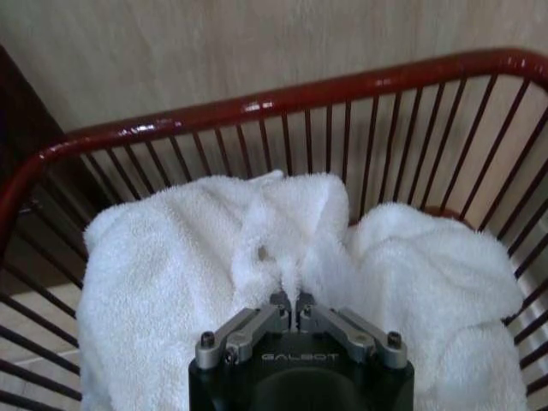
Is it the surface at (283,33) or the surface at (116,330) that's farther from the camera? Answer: The surface at (283,33).
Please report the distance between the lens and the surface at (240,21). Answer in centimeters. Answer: ~20.4 centimetres.
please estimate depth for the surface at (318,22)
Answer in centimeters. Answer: ~22.9 centimetres.
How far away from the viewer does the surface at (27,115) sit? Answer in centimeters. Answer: ~21.9 centimetres.
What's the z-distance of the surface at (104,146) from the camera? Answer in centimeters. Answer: ~21.9 centimetres.
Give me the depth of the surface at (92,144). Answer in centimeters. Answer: ~21.7 centimetres.
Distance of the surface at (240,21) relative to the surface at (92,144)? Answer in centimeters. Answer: ~13.8 centimetres.
